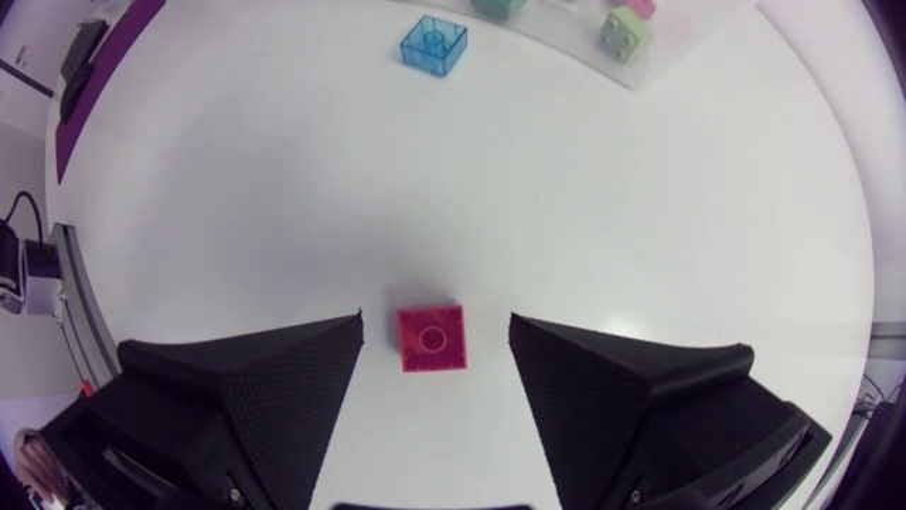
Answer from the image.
Question: How far is the red brick at [431, 340] located from the table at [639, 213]?
(A) 146 mm
(B) 86 mm
Answer: (A)

Question: Does the red brick have a width larger than 50 mm?
(A) No
(B) Yes
Answer: (A)

Question: From where this photo was taken, how far away is the table?
(A) 173 mm
(B) 118 mm
Answer: (A)

